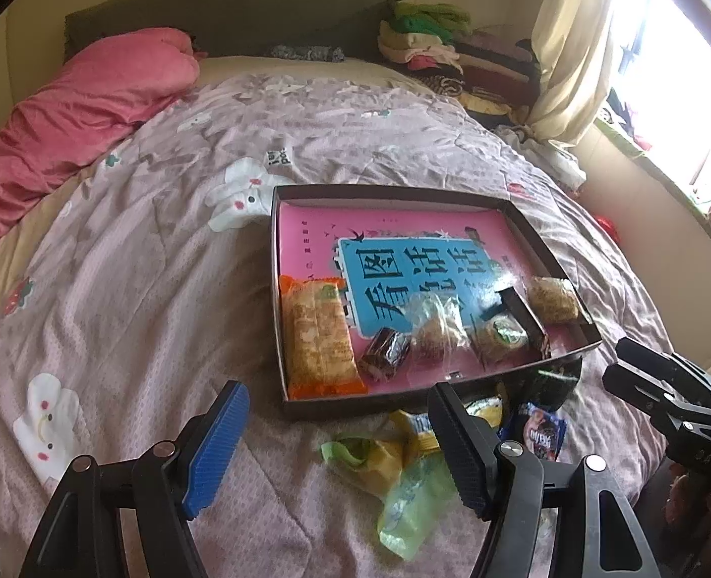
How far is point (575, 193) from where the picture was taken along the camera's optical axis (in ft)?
4.014

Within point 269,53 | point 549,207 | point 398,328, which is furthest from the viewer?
point 269,53

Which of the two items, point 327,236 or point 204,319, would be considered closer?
point 204,319

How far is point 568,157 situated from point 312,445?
5.333 ft

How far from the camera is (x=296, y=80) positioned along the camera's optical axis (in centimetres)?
73.2

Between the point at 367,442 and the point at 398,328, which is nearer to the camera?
the point at 367,442

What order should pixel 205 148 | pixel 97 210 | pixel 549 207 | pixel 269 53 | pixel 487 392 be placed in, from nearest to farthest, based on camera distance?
pixel 487 392 → pixel 97 210 → pixel 205 148 → pixel 549 207 → pixel 269 53

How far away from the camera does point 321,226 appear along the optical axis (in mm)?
311

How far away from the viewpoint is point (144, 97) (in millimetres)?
465

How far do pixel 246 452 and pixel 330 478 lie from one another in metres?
0.052

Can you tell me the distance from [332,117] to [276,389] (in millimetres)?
557

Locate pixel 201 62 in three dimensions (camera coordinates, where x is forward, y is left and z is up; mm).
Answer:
(1148, 773, 1192)

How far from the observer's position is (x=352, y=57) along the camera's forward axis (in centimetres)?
150.7

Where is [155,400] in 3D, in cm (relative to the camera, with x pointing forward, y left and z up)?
(16.4, 13.1, -7.2)

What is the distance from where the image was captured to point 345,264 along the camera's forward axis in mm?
284

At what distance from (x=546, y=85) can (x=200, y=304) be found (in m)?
1.976

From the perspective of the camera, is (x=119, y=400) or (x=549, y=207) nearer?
(x=119, y=400)

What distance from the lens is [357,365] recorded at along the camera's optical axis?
0.710 ft

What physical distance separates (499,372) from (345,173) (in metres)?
0.322

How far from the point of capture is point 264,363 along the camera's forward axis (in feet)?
0.674

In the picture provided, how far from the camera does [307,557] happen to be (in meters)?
0.126

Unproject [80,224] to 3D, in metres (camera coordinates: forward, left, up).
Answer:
(0.261, 0.329, 0.084)

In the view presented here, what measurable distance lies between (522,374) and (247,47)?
1979mm
